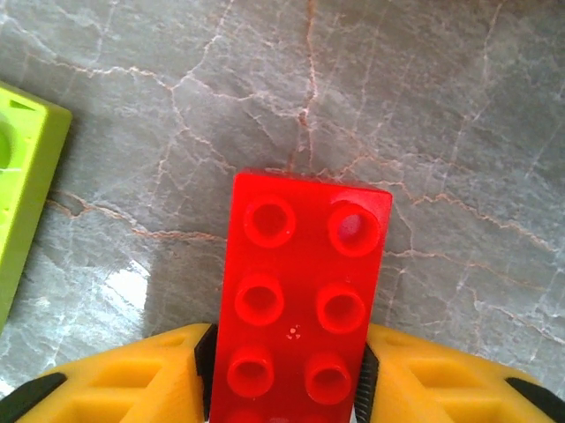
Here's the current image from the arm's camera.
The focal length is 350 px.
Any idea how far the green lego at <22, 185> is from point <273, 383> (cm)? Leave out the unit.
6.8
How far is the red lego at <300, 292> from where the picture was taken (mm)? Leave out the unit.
73
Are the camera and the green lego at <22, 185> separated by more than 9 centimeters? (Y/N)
N.
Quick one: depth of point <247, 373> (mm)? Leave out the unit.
77
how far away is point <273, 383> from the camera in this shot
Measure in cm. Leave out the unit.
7.7
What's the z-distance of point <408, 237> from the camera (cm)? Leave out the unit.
8.9
